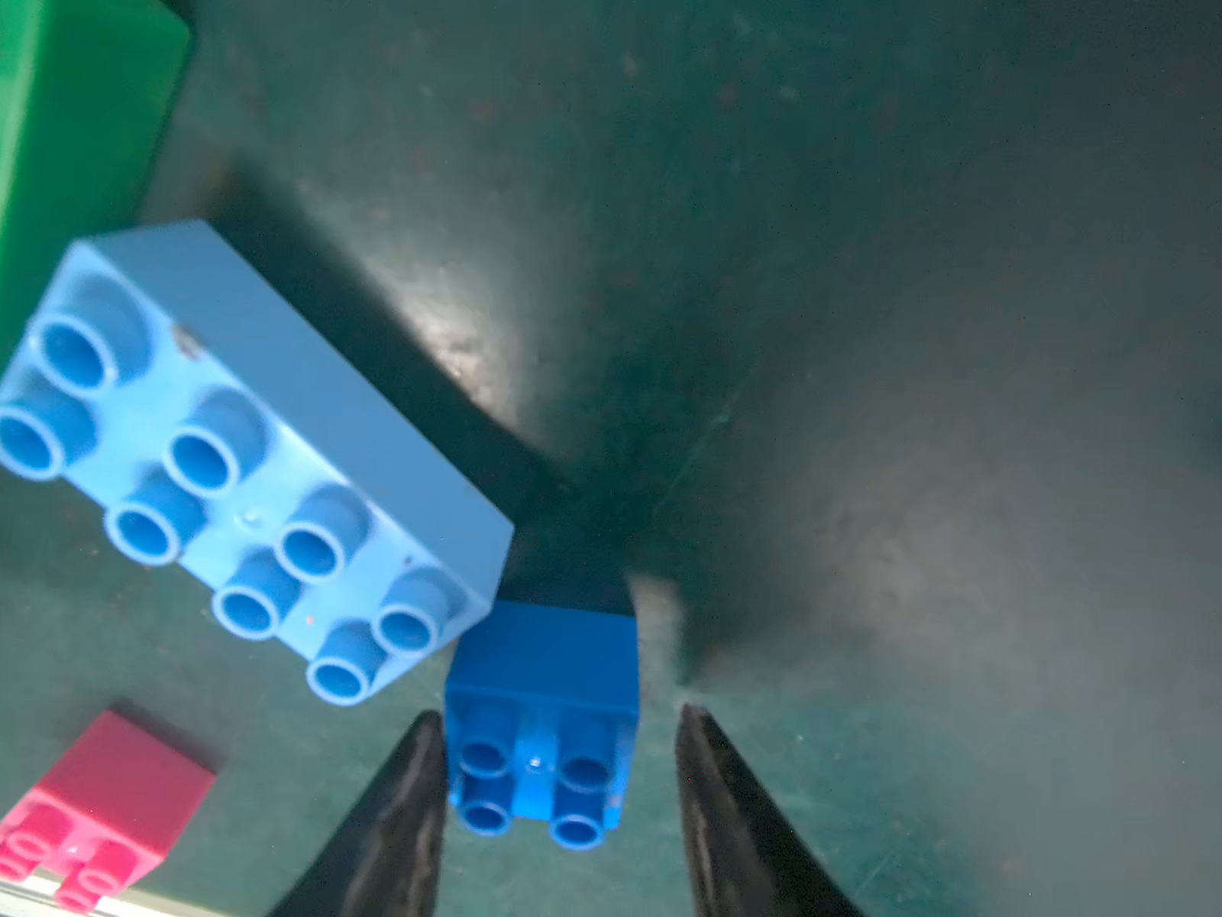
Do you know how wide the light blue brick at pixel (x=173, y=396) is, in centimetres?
3.7 cm

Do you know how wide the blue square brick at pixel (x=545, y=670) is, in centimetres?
3.1 cm

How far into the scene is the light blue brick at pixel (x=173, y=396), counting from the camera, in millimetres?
65 mm

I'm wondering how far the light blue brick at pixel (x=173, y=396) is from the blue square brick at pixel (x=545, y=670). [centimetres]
6.6 cm

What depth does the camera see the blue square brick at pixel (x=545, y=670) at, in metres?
0.087 m

